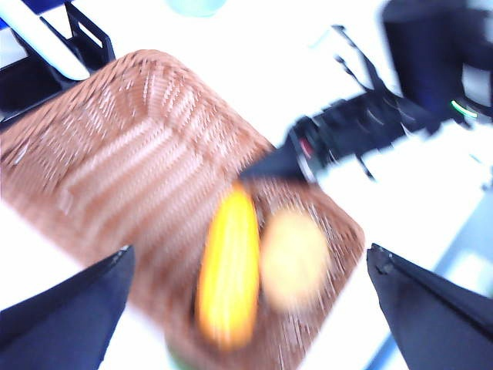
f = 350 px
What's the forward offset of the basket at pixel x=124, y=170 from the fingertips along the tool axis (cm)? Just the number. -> 24.3
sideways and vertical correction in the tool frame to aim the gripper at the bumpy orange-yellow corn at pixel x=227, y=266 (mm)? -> 20 to the left / 93 down
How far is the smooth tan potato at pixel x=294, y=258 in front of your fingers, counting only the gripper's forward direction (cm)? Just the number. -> 15.6
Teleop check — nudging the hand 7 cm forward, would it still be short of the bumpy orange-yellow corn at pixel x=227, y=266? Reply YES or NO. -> YES
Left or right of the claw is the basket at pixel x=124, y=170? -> left
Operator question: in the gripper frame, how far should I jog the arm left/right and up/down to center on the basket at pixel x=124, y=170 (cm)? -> 13.7 to the left / 4.5 down
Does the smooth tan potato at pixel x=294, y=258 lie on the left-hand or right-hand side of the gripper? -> right
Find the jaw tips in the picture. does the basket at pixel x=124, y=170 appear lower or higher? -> higher
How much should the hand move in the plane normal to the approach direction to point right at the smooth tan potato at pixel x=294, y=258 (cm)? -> 3.8 to the right / 10.0 down
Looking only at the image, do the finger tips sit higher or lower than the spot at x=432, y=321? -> higher
